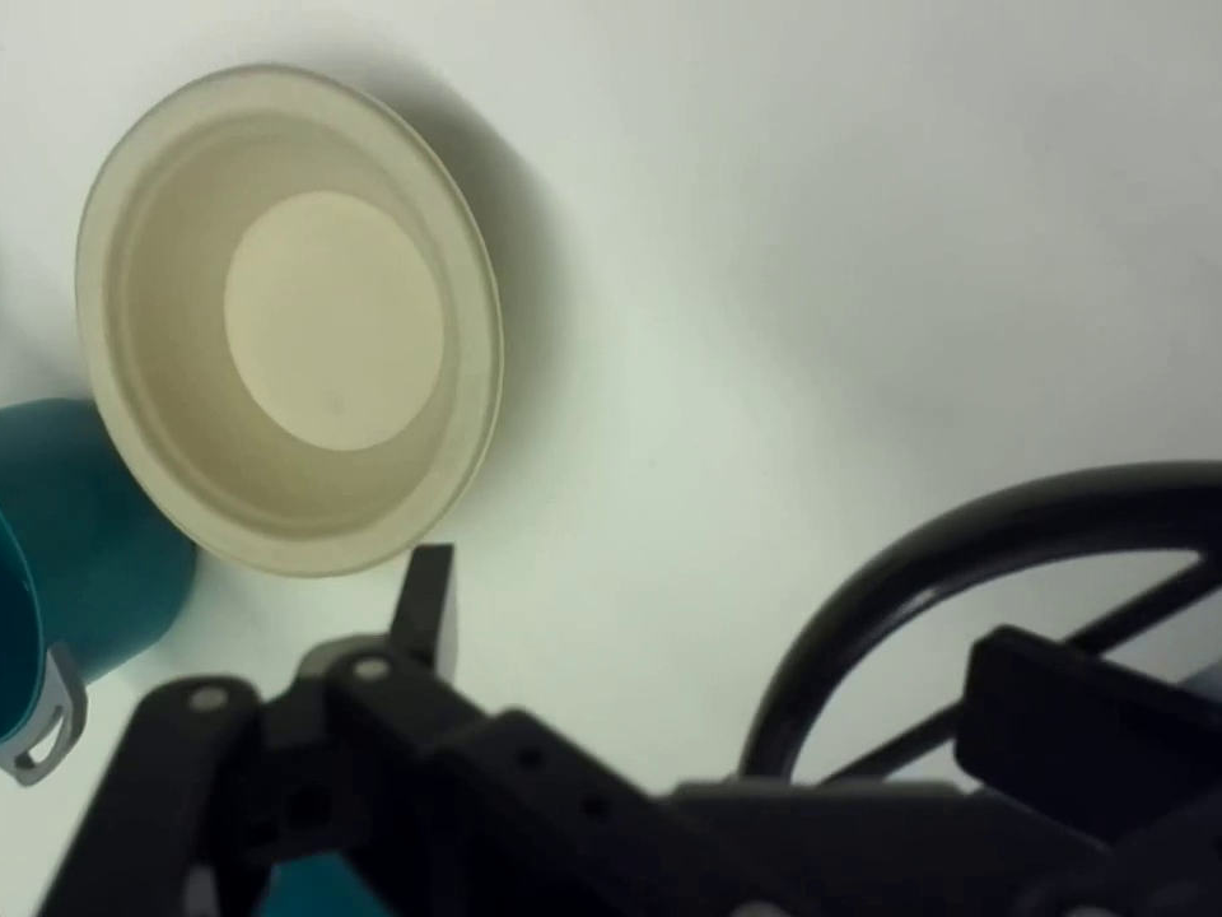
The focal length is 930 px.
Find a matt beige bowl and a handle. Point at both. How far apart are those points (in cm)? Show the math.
Matt beige bowl: pixel (287, 291), depth: about 32.3 cm
Handle: pixel (60, 708), depth: about 30.8 cm
Gap in the image plane: about 15.8 cm
Depth gap = 32.3 - 30.8 = 1.5 cm
Distance = sqrt(gap in the image plane^2 + depth gap^2) = sqrt(15.8^2 + 1.5^2) = 15.9 cm
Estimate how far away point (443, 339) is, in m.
0.305
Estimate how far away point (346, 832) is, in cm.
11.7
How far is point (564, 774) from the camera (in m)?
0.089
